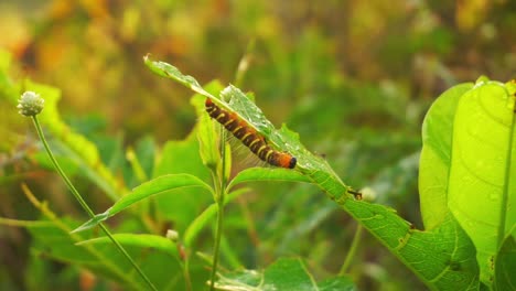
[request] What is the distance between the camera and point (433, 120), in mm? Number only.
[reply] 448
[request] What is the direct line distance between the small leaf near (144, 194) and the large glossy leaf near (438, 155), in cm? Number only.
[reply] 11.5
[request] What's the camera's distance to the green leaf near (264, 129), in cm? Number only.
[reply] 39.3
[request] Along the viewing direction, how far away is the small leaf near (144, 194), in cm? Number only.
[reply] 41.5
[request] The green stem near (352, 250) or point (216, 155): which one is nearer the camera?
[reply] point (216, 155)
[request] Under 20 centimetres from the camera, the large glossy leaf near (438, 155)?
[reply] no
